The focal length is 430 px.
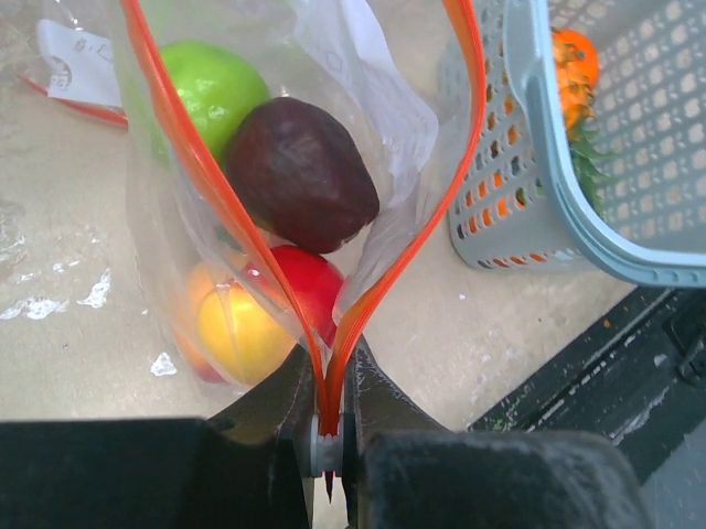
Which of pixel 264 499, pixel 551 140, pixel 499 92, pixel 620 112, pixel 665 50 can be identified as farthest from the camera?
pixel 620 112

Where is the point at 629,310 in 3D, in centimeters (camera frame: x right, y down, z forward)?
(28.0, 4.4, 44.0)

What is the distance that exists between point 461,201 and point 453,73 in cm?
12.6

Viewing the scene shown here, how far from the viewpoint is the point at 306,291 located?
0.212 m

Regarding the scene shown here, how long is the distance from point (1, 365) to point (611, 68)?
0.562 m

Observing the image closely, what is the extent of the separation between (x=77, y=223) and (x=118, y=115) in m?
0.087

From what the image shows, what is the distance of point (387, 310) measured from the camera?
366 millimetres

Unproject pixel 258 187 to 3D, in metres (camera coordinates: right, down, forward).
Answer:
(-0.049, -0.039, 0.209)

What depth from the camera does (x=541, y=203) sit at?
0.259 metres

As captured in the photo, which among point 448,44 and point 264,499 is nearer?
point 264,499

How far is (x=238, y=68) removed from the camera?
23.3 cm

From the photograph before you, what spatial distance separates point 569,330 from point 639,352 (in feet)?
0.274

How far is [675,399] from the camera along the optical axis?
42.6 cm

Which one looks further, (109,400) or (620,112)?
(620,112)

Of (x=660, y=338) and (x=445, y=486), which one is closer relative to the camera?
(x=445, y=486)

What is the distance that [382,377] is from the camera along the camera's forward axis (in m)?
0.101

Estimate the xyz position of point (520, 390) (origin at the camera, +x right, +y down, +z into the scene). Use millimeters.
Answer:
(147, 112, 389)

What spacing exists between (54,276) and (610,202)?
475mm

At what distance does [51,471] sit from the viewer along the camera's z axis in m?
0.030

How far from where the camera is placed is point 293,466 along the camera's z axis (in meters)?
0.053

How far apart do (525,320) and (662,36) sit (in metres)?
0.270

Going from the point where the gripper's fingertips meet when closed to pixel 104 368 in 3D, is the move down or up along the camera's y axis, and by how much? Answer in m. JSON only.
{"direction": "down", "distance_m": 0.046}

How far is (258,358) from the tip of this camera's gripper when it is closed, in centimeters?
7.6

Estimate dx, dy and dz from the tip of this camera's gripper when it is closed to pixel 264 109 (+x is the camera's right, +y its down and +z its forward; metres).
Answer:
(-0.038, -0.103, 0.062)

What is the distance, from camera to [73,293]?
303 mm

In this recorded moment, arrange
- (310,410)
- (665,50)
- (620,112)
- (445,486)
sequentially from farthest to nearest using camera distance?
(620,112), (665,50), (310,410), (445,486)

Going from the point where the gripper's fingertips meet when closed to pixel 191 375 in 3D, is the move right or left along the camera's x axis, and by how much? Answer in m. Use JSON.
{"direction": "left", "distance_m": 0.116}
